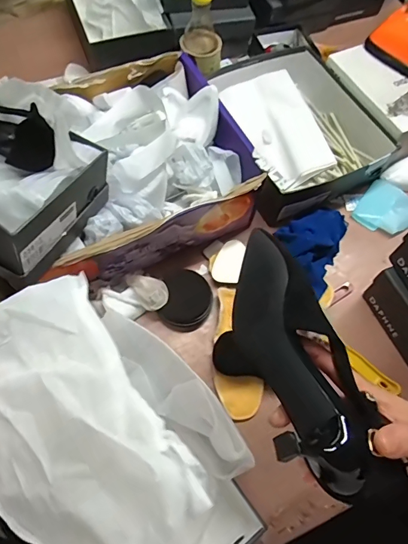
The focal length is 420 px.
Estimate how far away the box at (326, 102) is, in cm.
81.1
